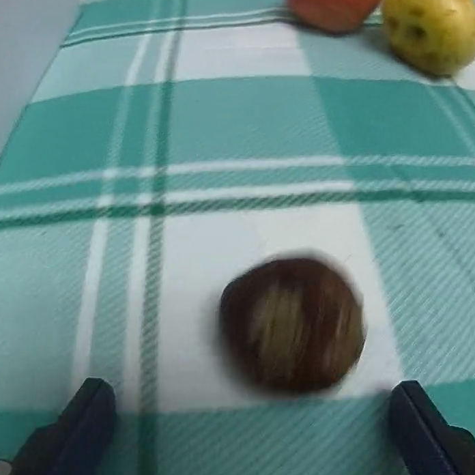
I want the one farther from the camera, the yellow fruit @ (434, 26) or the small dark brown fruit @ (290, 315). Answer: yellow fruit
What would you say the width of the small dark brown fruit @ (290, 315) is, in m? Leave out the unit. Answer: 0.039
